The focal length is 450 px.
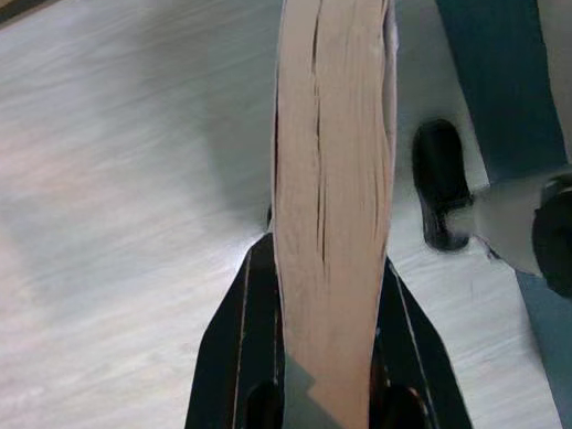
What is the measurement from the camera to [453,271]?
0.64 meters

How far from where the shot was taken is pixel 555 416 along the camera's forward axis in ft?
2.21

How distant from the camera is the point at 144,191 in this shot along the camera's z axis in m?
0.61

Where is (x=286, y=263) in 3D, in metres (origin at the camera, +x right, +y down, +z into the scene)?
(0.000, 0.007, 0.071)

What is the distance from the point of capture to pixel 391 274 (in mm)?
80

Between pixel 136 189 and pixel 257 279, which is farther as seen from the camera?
pixel 136 189

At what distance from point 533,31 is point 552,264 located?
0.27m

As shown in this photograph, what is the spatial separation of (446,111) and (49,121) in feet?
1.78

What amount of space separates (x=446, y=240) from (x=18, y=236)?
58.1 cm

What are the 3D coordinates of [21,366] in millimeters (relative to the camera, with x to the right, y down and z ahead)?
(-369, 212, 628)

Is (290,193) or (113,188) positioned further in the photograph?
(113,188)

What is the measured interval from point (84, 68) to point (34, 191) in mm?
178

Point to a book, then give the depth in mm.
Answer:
(331, 157), 71 mm

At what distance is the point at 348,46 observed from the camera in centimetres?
7.2

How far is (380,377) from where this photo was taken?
67 millimetres

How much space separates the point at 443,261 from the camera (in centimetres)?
63.5

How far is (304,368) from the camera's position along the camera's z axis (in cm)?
7.0

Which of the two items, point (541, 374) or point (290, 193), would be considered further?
point (541, 374)
